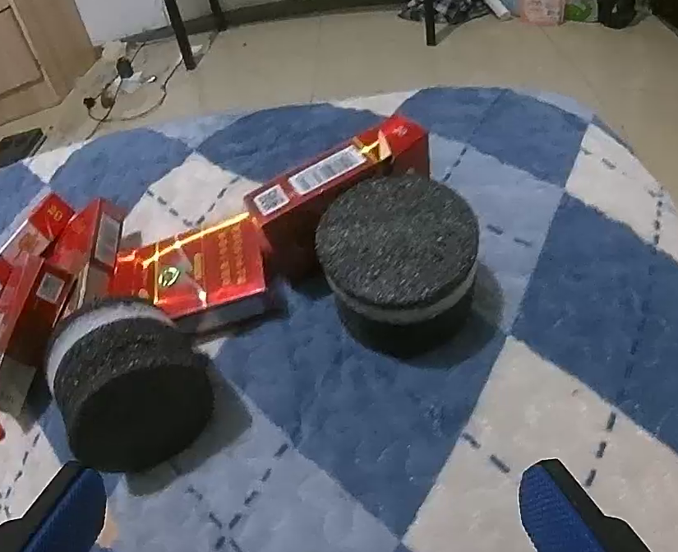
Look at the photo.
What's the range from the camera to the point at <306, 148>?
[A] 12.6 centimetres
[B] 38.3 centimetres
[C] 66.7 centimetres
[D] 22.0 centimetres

[B]

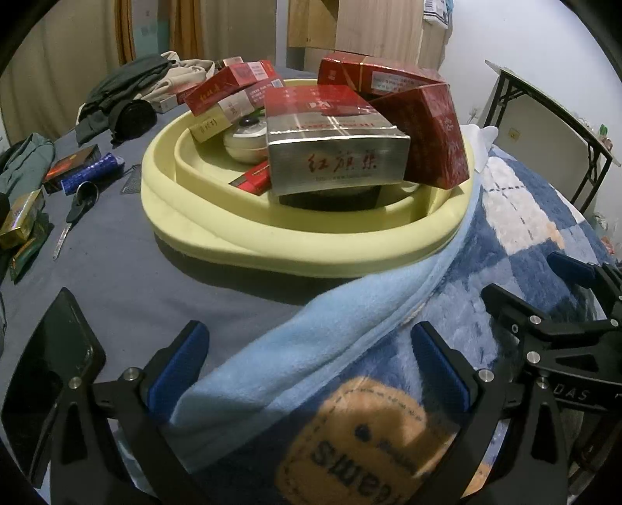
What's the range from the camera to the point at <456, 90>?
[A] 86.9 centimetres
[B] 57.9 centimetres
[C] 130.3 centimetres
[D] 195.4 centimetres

[C]

